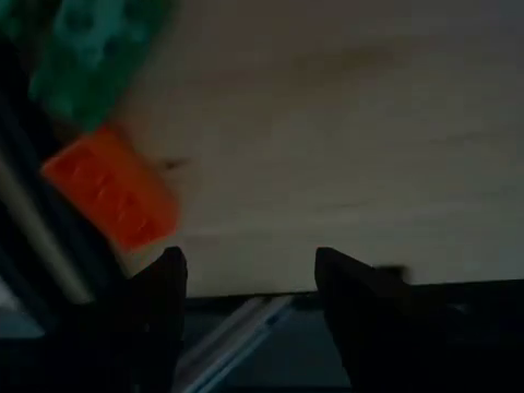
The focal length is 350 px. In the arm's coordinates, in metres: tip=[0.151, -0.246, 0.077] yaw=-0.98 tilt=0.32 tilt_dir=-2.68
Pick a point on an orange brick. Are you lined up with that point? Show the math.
Orange brick: pixel (111, 197)
Going straight down, the gripper lands at: (249, 135)
Gap right in the image ≈ -0.068 m
Gap up in the image ≈ -0.026 m
Image right, in the arm's axes = (cos(yaw), sin(yaw)) = (cos(-0.98), sin(-0.98)) = (0.557, -0.830)
Image up, in the arm's axes = (-sin(yaw), cos(yaw)) = (0.830, 0.557)
Move = gap right × image right + gap up × image up = -0.068 × (0.557, -0.830) + (-0.026) × (0.830, 0.557) = (-0.059, 0.042) m
Target = tip + move = (0.151, -0.246) + (-0.059, 0.042) = (0.092, -0.204) m
Distance to move = √((-0.059)² + 0.042²) = 0.072 m
Lined up (within 0.02 m)? 0.072 ≥ 0.02, so no
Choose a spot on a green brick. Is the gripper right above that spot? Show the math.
Green brick: pixel (90, 55)
Going straight down, the gripper lands at: (249, 135)
Gap right in the image ≈ -0.065 m
Gap up in the image ≈ 0.042 m
Image right, in the arm's axes = (cos(yaw), sin(yaw)) = (cos(-0.98), sin(-0.98)) = (0.557, -0.830)
Image up, in the arm's axes = (-sin(yaw), cos(yaw)) = (0.830, 0.557)
Move = gap right × image right + gap up × image up = -0.065 × (0.557, -0.830) + 0.042 × (0.830, 0.557) = (-0.001, 0.077) m
Target = tip + move = (0.151, -0.246) + (-0.001, 0.077) = (0.150, -0.169) m
Distance to move = √((-0.001)² + 0.077²) = 0.077 m
Lined up (within 0.02 m)? 0.077 ≥ 0.02, so no
